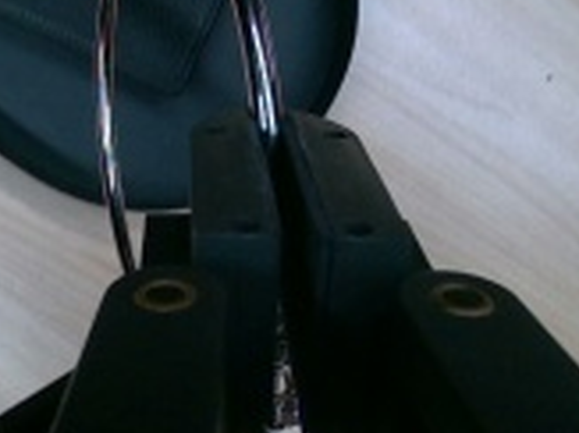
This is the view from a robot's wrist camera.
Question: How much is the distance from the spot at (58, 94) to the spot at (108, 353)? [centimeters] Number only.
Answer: 24.4

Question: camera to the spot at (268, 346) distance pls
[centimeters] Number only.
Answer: 8.4

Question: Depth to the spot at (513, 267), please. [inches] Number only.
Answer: 13.2

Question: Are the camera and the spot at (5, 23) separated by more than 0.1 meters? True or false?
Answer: True

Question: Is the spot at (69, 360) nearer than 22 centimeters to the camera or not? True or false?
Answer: False

